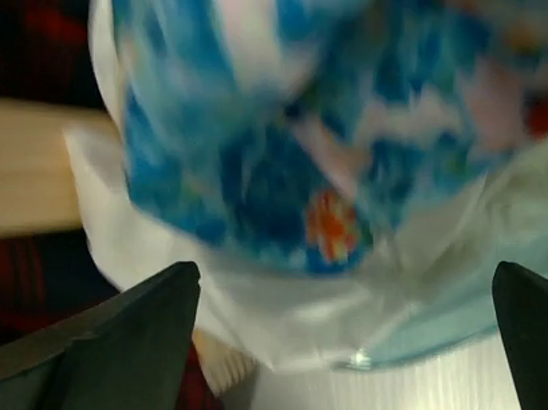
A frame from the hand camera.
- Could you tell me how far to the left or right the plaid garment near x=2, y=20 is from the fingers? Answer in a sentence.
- Taken left-right from the claw, the plaid garment near x=2, y=20 is located 17.3 cm left.
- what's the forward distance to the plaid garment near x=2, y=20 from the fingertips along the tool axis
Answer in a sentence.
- The fingertips would come level with the plaid garment near x=2, y=20 after a forward move of 15.8 cm.
